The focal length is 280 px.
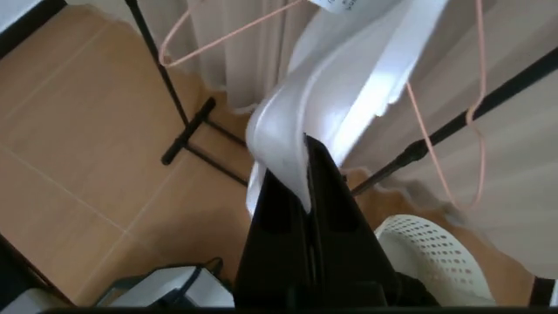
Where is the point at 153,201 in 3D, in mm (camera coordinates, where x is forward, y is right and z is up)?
(1290, -567, -202)

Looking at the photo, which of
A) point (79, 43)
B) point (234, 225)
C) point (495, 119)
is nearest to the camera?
point (495, 119)

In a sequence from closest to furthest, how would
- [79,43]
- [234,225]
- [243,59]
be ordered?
[243,59] < [234,225] < [79,43]

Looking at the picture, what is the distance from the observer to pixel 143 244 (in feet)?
4.020

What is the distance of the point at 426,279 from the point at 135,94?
163.4cm

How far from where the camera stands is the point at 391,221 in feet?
3.478

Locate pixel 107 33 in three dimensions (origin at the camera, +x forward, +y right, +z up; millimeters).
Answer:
(1582, -956, 699)

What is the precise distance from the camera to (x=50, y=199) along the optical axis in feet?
4.112

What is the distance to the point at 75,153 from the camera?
133.3cm

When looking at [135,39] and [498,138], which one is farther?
[135,39]

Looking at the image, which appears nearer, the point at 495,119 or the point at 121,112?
the point at 495,119

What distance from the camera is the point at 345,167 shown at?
1398 mm

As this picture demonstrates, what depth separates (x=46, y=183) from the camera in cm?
127.6

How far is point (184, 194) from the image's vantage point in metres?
1.315

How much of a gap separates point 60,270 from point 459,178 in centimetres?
160.4

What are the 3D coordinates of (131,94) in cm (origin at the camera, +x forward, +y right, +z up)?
(146.5, -75.8, 32.7)

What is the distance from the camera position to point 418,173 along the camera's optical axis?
114.6 centimetres

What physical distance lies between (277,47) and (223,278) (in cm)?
94.6

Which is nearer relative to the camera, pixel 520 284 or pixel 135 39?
pixel 520 284

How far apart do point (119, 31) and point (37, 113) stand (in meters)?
0.614

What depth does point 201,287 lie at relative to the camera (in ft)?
3.129

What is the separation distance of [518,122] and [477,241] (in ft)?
3.028

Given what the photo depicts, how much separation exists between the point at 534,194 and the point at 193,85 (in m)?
1.484
